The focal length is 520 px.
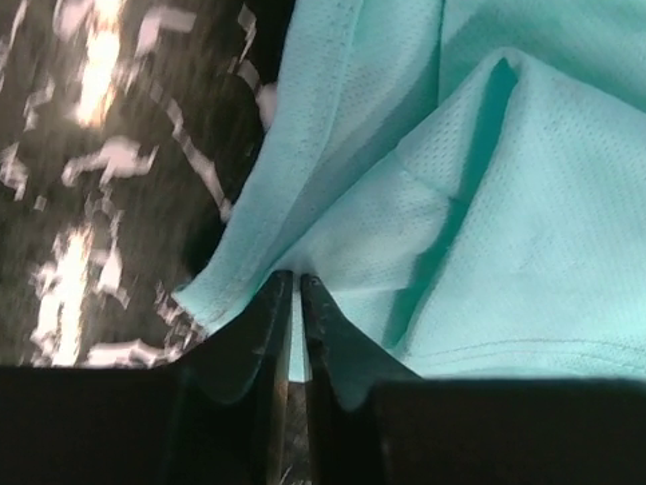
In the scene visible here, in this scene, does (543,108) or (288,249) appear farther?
(288,249)

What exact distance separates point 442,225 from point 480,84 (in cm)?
3.8

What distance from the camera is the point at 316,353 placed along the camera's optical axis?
9.4 cm

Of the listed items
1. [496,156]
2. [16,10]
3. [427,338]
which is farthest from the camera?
[427,338]

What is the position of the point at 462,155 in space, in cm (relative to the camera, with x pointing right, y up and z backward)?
(3.3, 2.1, -12.5)

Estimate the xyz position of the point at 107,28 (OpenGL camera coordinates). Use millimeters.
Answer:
(-45, 44, -104)

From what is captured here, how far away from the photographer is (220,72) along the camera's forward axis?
11.2 centimetres

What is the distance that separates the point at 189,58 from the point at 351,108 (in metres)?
0.04

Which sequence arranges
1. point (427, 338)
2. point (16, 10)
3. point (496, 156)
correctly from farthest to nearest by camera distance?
point (427, 338)
point (496, 156)
point (16, 10)

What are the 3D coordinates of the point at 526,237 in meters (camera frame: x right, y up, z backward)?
(0.053, 0.001, -0.138)

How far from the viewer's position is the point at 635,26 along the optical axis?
116 mm

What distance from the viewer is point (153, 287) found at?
6.01 inches

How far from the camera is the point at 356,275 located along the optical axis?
0.483ft

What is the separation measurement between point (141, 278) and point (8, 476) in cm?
12.5

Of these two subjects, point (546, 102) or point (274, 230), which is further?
point (274, 230)

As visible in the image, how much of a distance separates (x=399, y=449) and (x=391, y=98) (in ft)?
0.32

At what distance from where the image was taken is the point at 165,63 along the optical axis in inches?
4.32

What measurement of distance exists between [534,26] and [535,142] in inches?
1.00

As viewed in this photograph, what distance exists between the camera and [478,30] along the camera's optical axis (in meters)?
0.11

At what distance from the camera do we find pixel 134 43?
0.349 ft

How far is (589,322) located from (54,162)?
157 mm

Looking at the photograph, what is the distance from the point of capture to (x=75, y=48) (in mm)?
106

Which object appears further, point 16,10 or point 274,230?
point 274,230
